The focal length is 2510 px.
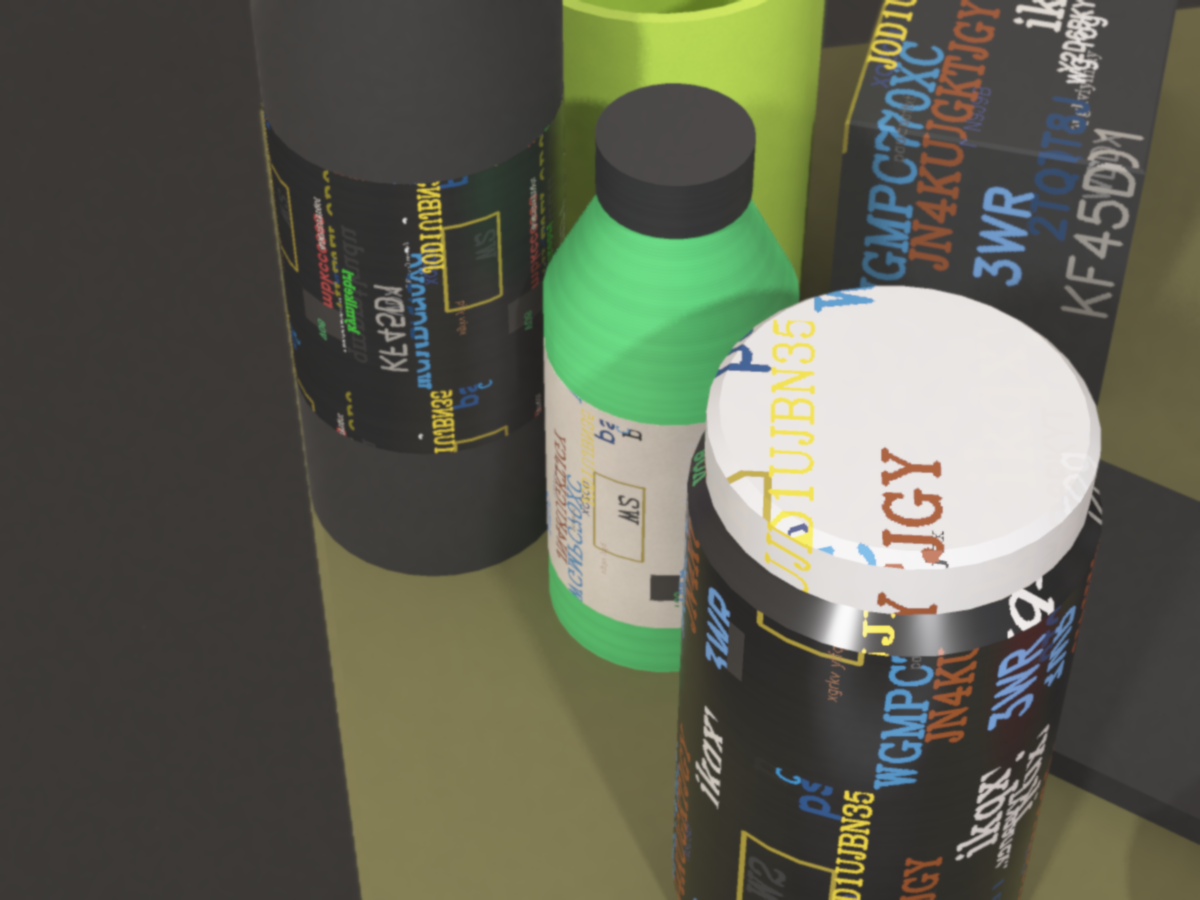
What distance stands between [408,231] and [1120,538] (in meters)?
0.18

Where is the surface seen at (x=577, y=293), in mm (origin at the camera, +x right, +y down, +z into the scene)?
(-4, -30, 483)

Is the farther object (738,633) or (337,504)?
(337,504)

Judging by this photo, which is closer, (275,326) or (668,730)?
(668,730)

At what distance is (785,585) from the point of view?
40.4 centimetres

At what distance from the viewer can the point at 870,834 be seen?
17.11 inches

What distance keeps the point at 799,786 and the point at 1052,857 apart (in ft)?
0.34

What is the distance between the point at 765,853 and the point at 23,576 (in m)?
1.37

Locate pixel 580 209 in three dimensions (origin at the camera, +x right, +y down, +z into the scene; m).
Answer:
(-0.004, -0.054, 0.568)

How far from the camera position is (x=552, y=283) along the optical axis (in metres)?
0.49

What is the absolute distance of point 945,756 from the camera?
420mm

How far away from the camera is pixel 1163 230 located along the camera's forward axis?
0.64m

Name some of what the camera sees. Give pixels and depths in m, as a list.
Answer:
- jar [879, 601]: 0.394 m

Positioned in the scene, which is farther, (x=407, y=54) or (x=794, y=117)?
(x=794, y=117)

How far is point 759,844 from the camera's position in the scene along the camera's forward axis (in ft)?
1.47

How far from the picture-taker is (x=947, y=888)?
451mm

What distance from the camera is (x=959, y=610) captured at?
39.6cm

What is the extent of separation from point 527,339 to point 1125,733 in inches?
5.87
